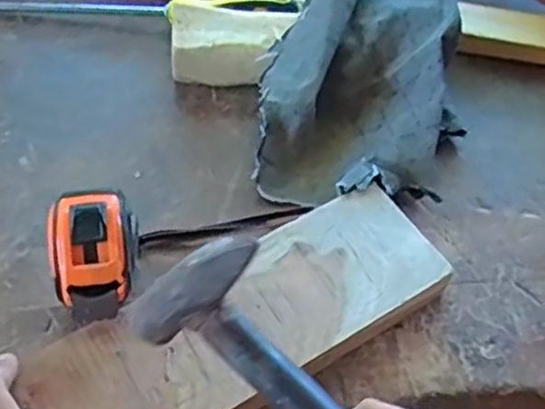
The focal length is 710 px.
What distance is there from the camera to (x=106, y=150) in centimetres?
48.5

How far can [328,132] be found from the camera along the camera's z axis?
1.650ft

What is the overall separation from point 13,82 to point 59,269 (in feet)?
0.681

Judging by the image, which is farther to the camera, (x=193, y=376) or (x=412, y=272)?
(x=412, y=272)

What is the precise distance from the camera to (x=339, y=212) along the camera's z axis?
43.5cm

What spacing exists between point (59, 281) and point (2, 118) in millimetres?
180

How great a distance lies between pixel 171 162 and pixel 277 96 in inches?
3.36

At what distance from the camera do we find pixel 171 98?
518 mm

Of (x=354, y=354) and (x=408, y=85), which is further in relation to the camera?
(x=408, y=85)

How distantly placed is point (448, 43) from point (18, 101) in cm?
30.9

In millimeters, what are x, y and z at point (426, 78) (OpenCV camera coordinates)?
(108, -88, 490)

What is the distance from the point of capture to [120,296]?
1.225 feet

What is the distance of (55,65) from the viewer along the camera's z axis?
0.531m

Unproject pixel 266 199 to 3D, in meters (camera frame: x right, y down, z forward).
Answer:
(-0.004, -0.003, 0.467)

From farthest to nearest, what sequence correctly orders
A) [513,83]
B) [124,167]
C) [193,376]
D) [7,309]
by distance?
1. [513,83]
2. [124,167]
3. [7,309]
4. [193,376]

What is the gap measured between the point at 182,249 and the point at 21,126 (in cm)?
15.4

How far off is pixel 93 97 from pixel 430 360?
297 mm

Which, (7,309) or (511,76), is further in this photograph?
(511,76)

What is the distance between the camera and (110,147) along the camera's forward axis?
487mm

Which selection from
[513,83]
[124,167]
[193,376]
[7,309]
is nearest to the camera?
[193,376]

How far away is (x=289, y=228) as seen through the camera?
1.407 feet

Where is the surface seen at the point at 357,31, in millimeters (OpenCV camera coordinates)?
(62, -126, 513)

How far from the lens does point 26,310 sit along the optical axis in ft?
1.348
